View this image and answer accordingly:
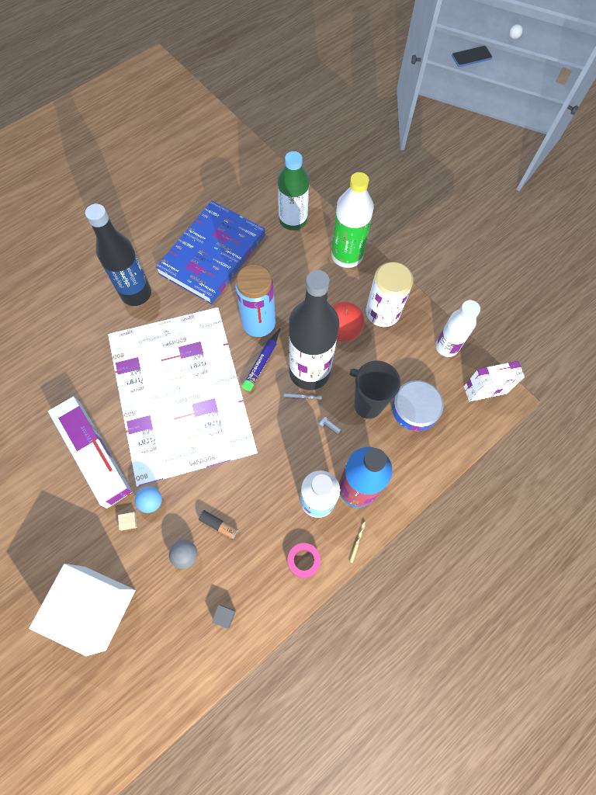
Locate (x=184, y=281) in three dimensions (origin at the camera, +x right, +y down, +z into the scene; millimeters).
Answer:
(-215, -219, 1024)

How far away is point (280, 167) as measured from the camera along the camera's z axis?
1.15 m

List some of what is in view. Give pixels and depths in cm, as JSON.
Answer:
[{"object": "cup", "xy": [375, 387], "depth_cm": 94.7}, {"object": "cube", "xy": [223, 616], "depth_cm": 81.8}]

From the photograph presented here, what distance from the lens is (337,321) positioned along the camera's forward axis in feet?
2.64

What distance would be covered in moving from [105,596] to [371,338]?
0.62 m

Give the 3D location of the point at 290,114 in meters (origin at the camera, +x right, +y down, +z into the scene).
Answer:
(-0.030, -1.134, 2.172)

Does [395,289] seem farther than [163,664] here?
Yes

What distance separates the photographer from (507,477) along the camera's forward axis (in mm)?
1670

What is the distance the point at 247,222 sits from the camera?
1.07m

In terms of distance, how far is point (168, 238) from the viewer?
3.557 ft

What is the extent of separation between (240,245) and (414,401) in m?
0.45

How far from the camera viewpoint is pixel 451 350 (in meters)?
0.98

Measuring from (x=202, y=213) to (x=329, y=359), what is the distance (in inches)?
17.16

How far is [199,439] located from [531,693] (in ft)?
3.94

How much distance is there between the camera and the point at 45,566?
0.86 m

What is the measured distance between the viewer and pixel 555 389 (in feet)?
5.82

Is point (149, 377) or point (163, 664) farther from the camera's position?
point (149, 377)

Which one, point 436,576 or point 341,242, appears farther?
point 436,576
